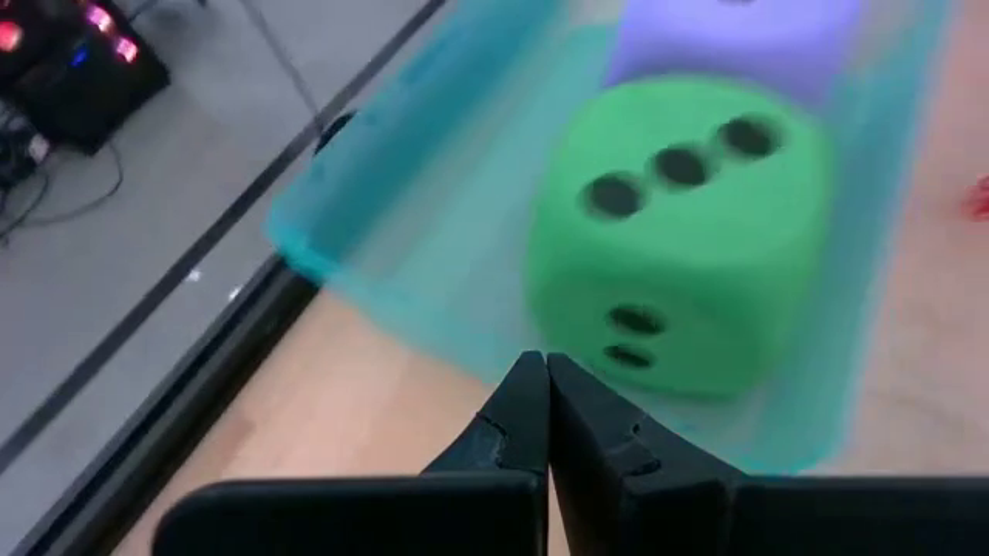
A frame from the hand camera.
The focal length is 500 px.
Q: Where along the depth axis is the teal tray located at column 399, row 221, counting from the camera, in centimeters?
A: 25.2 centimetres.
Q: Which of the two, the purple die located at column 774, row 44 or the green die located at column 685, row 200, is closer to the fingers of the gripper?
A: The green die.
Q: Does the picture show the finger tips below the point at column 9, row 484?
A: No.
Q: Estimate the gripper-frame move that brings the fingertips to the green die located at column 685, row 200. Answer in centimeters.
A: Right 4.0 centimetres, up 3.0 centimetres, forward 3.9 centimetres.
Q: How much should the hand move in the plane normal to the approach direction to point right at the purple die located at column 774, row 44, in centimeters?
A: Right 8.4 centimetres, up 7.4 centimetres.
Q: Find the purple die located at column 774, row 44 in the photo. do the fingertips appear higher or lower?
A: Lower.
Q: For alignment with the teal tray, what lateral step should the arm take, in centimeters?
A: Left 6.1 centimetres.
